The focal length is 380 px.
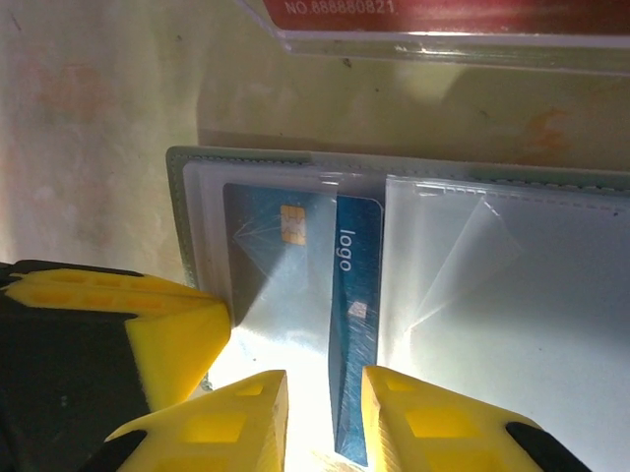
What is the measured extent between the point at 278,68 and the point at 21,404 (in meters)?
0.11

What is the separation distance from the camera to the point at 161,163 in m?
0.15

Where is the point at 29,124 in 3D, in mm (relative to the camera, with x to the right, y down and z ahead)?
(-160, -62, 210)

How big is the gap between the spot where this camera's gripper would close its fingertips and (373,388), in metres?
0.02

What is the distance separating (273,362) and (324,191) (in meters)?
0.07

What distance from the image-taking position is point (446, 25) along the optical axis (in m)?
0.07

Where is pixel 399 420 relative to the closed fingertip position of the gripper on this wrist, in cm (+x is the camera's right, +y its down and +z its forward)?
(1.2, -0.5, -2.7)

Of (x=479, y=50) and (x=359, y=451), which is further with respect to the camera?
(x=359, y=451)

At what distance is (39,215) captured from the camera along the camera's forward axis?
0.766ft

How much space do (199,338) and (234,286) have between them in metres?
0.02

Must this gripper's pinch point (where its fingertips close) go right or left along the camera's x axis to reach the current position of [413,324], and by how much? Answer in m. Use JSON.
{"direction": "right", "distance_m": 0.023}

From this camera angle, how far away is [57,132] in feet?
0.64

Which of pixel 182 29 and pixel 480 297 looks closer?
pixel 480 297

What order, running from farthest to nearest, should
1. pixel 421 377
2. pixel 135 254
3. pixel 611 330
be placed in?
1. pixel 135 254
2. pixel 421 377
3. pixel 611 330

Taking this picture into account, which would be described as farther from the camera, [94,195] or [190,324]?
[94,195]

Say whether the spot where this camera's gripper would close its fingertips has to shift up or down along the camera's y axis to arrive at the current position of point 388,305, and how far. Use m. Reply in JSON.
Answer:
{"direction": "up", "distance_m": 0.019}

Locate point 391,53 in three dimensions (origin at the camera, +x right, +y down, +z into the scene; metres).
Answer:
(0.018, -0.044, 0.091)

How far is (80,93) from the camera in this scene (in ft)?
0.57

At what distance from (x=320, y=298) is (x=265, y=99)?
0.06 m

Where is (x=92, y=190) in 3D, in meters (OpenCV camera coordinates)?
(-0.112, -0.023, 0.189)

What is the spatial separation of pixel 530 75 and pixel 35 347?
12.8 cm

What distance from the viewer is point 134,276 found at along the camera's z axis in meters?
0.14

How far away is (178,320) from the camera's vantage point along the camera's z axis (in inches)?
4.45

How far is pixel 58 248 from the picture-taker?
23.0 cm

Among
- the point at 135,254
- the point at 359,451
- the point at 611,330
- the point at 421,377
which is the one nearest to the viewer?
the point at 611,330

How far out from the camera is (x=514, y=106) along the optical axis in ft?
0.26

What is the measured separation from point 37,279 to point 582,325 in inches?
5.77
